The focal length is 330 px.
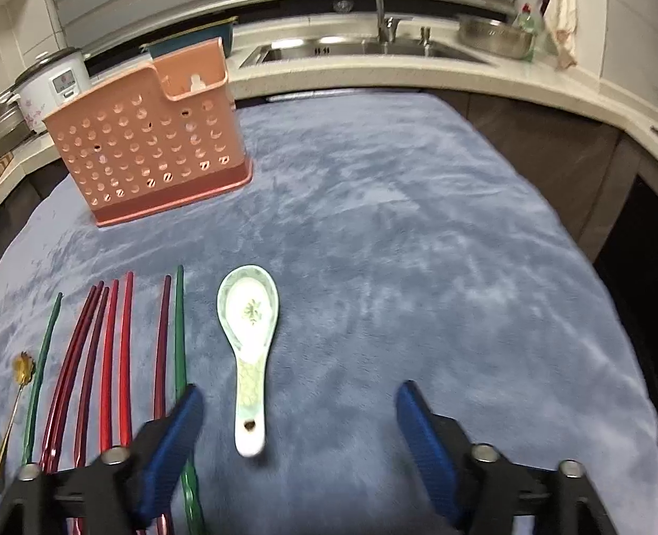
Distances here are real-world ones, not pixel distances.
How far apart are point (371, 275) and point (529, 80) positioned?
0.672 metres

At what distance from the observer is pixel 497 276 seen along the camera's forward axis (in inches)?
7.81

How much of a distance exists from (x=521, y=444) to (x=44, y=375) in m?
0.316

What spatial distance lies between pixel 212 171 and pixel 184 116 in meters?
0.062

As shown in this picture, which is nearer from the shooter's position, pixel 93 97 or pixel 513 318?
pixel 513 318

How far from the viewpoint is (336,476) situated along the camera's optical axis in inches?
5.00

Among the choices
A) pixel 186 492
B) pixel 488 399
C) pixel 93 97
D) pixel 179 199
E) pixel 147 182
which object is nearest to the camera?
pixel 186 492

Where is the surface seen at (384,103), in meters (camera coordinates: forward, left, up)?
(0.456, -0.088, 0.254)

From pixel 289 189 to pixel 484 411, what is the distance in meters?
0.226

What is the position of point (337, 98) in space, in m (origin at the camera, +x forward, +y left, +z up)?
(0.485, -0.019, 0.275)

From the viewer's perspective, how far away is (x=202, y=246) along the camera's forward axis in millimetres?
241

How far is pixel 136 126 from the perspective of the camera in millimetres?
234

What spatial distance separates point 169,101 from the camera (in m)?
0.229

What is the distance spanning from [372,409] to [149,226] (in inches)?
10.08

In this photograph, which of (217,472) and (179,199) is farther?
(179,199)

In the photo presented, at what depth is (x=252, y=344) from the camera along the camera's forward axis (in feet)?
0.566

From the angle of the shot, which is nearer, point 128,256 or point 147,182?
point 128,256

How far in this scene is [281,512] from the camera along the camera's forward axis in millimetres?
116

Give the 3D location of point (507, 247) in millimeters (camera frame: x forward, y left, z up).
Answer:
(217, -132, 18)

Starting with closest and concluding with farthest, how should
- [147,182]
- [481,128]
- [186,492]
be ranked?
1. [186,492]
2. [147,182]
3. [481,128]

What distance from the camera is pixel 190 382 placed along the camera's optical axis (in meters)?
0.166

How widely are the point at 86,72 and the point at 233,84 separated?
0.643 metres

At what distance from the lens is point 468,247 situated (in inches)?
8.57
